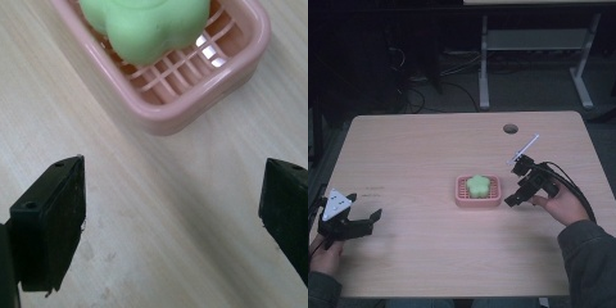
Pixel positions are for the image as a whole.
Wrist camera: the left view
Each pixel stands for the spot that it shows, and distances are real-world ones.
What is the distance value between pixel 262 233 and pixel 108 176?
0.311ft

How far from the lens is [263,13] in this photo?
139 millimetres

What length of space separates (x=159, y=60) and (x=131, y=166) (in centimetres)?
6.4

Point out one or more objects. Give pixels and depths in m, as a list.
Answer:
- pink slatted soap dish [234,71]: 0.138 m
- green flower-shaped soap [146,22]: 0.126 m

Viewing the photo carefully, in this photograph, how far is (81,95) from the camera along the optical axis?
0.17 meters

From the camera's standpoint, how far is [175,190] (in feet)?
0.54

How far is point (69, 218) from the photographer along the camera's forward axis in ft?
0.27

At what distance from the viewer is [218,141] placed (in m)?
0.17

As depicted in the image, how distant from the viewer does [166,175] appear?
16.7 centimetres

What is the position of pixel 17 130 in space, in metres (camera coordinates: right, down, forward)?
(-0.088, -0.015, 0.177)

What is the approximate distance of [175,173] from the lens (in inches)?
6.55

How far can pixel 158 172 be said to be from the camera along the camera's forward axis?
16.7 cm

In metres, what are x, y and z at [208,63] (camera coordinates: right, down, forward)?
(0.031, -0.051, 0.158)

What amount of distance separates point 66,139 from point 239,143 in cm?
10.5

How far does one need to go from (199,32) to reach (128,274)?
13.7 cm
